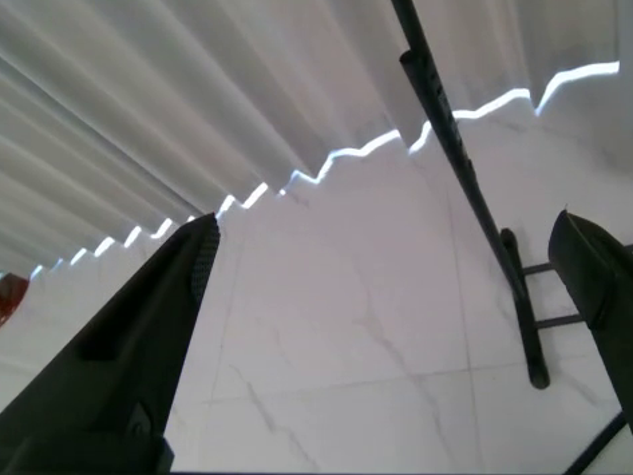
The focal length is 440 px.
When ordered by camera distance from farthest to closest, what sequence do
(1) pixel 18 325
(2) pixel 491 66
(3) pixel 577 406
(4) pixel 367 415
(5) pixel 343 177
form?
1. (1) pixel 18 325
2. (5) pixel 343 177
3. (2) pixel 491 66
4. (4) pixel 367 415
5. (3) pixel 577 406

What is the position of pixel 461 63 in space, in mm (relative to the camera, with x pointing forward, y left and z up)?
(1269, -431, 519)

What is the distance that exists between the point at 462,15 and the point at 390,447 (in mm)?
1121

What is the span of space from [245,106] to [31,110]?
67.7 cm

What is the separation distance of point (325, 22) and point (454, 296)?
2.674 feet

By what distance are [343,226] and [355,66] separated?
1.632 feet

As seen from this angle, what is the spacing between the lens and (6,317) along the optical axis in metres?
2.22

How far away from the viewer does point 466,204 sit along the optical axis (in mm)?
1237

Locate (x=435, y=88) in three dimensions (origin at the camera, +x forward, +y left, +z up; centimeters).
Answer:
(54.7, -15.2, 19.0)

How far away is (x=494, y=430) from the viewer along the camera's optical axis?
0.91 meters

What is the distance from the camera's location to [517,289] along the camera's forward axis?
3.106 feet

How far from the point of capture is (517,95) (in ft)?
4.32

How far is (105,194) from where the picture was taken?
1.77m

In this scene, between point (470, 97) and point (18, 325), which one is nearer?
point (470, 97)

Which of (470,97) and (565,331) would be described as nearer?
(565,331)

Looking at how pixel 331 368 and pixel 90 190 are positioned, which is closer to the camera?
pixel 331 368

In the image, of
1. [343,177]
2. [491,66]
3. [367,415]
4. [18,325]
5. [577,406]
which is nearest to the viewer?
[577,406]

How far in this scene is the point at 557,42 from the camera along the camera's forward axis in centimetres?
118.8

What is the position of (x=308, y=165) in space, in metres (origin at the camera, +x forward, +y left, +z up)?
(1.584, 0.026, 0.261)

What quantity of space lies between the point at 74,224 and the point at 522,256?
180.6 cm

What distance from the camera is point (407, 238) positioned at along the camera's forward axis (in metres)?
1.28

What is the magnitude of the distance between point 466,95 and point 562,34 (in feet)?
1.01

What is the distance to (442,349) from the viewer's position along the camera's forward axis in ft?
3.47
